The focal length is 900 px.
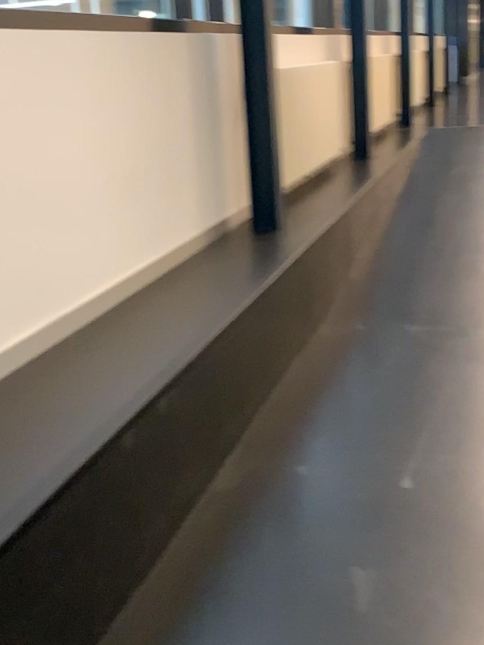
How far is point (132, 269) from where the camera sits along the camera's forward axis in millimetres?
3899

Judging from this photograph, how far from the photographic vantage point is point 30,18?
2.98 metres

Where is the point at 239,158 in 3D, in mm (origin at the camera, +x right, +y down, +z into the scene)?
(-16, -899, 4917)

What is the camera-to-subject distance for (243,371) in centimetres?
362

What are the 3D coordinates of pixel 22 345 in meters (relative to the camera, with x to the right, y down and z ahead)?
(-0.73, 0.08, 2.99)

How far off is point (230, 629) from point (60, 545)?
49 centimetres

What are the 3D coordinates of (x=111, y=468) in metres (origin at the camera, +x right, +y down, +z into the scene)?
(-0.35, 0.39, 2.44)

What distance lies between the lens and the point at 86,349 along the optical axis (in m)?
2.96

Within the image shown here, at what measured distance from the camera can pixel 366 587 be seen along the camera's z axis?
8.02 feet

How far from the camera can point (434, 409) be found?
140 inches

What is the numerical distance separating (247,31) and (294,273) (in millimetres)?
1287

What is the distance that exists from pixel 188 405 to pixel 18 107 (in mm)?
1133

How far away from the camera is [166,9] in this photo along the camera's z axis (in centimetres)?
445

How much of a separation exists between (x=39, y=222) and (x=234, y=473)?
3.63 feet

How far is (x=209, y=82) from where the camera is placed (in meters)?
4.69

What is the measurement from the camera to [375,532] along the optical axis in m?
2.71
